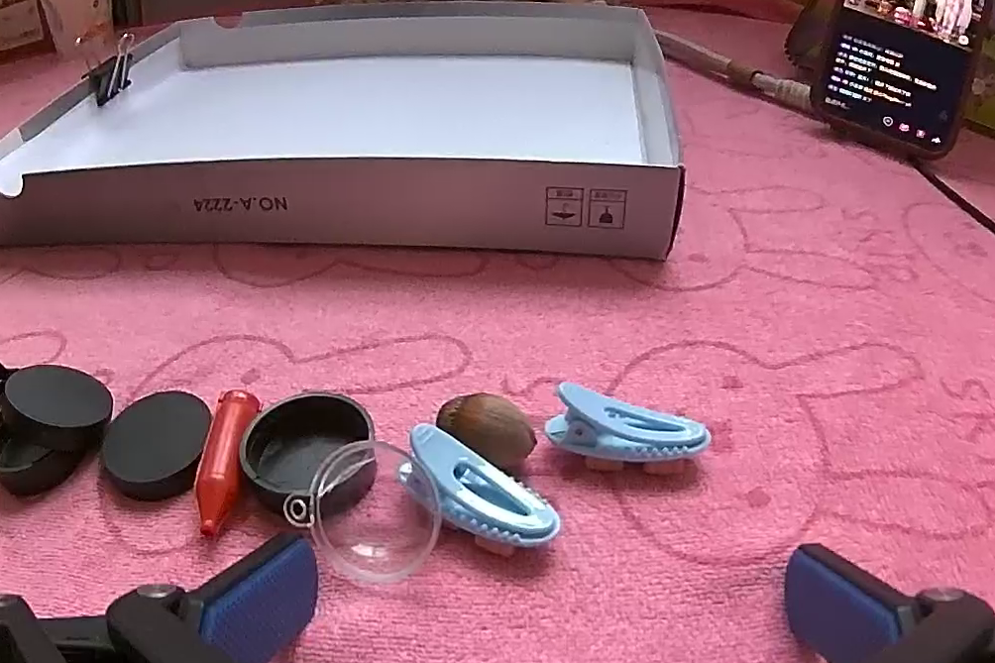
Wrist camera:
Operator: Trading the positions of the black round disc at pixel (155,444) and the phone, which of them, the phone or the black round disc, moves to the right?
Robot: the black round disc
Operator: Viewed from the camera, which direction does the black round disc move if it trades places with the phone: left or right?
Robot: right
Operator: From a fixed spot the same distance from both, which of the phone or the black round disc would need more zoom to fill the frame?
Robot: the black round disc
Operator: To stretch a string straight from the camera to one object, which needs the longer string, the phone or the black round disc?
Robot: the phone
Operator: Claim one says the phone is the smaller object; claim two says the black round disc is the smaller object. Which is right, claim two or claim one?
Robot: claim two
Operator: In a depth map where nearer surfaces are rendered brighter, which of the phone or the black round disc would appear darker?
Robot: the phone
